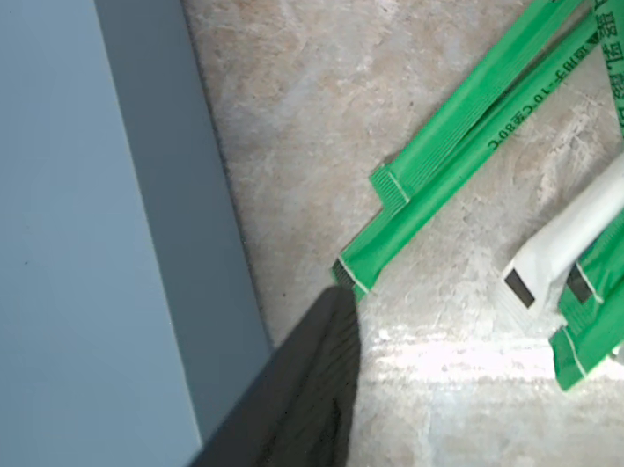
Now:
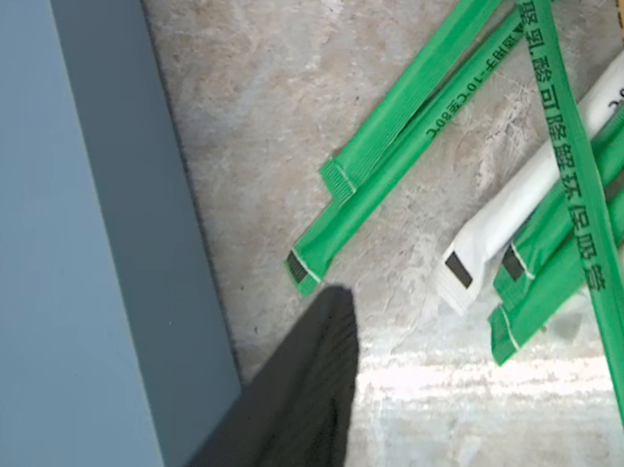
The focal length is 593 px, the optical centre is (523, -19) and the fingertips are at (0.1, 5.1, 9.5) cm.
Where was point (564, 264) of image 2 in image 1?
out of view
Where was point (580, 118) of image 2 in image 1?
out of view
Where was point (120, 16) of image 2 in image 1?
[161, 8]
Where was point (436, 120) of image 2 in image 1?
[498, 131]
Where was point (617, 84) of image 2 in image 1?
out of view
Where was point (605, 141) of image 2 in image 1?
out of view
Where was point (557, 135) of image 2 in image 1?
out of view
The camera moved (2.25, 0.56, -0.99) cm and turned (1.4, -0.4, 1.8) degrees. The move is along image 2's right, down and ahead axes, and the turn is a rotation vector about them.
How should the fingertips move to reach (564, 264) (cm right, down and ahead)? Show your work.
In image 1: out of view, so can't triangulate
Depth by eye ~ 16.9 cm
Right of the camera ~ 1.2 cm
Down from the camera ~ 7.5 cm
From the fingertips = (right, down, depth) - fingertips = (1.2, 7.5, 16.9) - (0.1, 5.1, 9.5) = (1.1, 2.4, 7.4) cm
Is that point where the fingertips would close? no
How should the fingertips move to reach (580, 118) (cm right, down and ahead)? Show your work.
In image 1: out of view, so can't triangulate
Depth by eye ~ 16.7 cm
Right of the camera ~ 1.6 cm
Down from the camera ~ 3.6 cm
From the fingertips = (right, down, depth) - fingertips = (1.6, 3.6, 16.7) - (0.1, 5.1, 9.5) = (1.5, -1.5, 7.2) cm
Is that point where the fingertips would close? no
